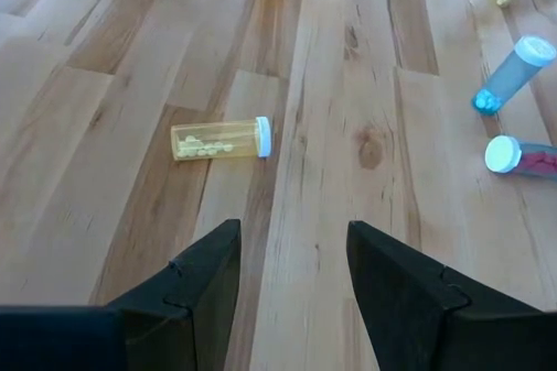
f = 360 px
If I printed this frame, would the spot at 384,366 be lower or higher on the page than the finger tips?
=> lower
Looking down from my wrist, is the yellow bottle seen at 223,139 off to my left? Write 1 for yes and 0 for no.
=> 1
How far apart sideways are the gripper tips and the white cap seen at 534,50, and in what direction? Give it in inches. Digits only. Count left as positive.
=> -7.1
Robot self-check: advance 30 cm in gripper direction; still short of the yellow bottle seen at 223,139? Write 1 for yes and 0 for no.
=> 0
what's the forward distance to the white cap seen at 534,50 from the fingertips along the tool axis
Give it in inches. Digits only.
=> 6.9
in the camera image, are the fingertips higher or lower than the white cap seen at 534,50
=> lower
